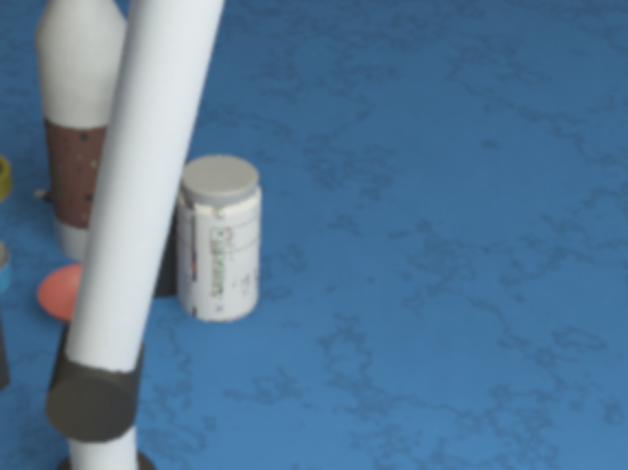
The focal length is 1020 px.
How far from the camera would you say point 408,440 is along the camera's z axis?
84.7 centimetres

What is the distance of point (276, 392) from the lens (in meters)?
0.884

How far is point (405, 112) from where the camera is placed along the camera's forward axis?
134.3cm

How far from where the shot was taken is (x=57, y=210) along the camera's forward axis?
3.318ft
